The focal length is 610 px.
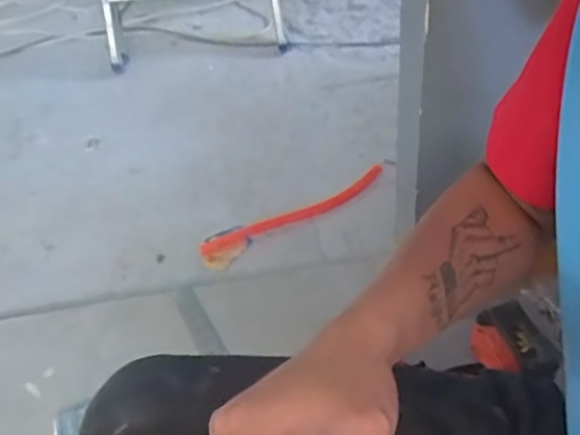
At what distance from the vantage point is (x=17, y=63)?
5.425 feet

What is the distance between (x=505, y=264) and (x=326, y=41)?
1307 millimetres

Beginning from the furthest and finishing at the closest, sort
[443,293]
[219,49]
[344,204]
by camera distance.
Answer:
1. [219,49]
2. [344,204]
3. [443,293]

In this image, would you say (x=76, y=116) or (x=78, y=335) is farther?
(x=76, y=116)

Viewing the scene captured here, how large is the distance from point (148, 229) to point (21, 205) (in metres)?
0.34

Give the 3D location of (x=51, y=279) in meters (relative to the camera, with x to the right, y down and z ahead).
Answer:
(-0.412, 0.108, 1.050)

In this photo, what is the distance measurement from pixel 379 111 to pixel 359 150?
0.13 metres

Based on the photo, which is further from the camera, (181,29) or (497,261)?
(181,29)

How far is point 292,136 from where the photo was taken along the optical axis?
1.32 metres

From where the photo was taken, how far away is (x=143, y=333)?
3.097ft

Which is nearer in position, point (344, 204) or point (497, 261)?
point (497, 261)

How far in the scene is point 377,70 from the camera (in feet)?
4.78

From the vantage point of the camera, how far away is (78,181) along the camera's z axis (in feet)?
4.01

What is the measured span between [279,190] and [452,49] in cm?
61.5

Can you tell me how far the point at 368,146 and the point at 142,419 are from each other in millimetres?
914

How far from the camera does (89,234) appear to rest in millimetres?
1117

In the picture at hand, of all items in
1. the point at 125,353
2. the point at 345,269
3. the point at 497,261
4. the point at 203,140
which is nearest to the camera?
the point at 497,261

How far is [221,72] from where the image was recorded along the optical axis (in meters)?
1.55

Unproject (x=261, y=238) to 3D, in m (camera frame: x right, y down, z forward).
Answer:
(-0.052, 0.038, 1.111)

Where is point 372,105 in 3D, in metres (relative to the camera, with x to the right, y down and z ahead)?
(0.182, -0.247, 1.339)

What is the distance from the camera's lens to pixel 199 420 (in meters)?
0.41

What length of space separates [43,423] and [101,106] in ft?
2.79

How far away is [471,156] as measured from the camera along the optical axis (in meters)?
0.69
